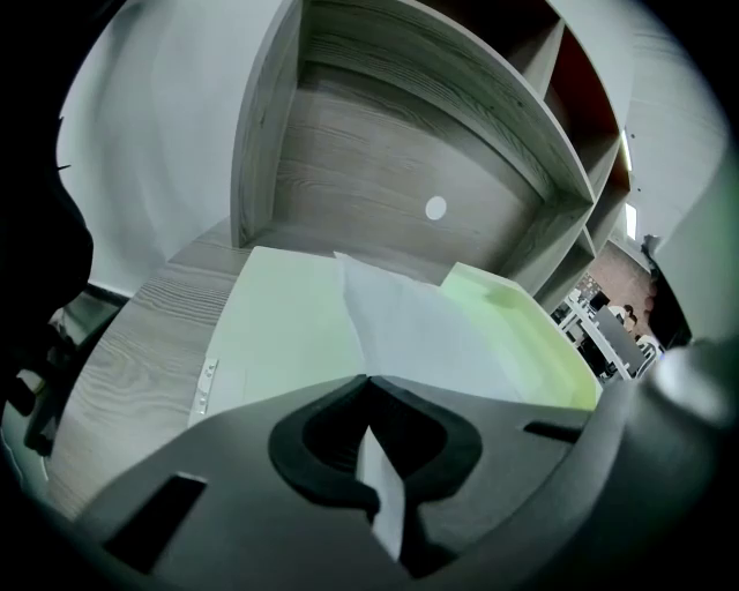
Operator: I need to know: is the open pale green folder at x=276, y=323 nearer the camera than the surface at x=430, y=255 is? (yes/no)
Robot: yes
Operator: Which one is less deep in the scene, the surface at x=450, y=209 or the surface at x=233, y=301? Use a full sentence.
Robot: Of the surface at x=450, y=209 and the surface at x=233, y=301, the one in front from the camera's view is the surface at x=233, y=301.
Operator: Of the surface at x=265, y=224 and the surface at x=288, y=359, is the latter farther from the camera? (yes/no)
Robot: no
